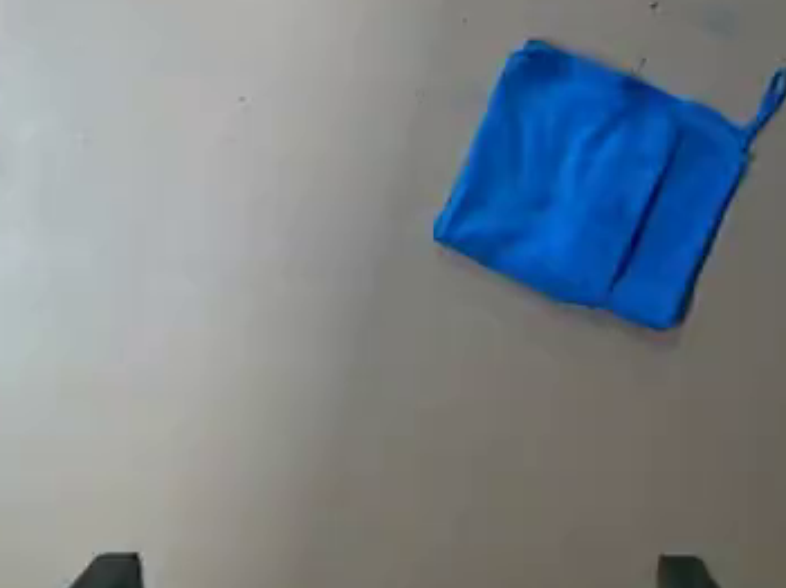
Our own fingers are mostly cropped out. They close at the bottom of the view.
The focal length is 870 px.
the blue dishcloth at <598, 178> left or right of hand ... right
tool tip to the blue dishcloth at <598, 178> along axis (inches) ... 16.5
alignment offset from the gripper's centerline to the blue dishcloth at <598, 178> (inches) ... 4.0 right, 2.3 up
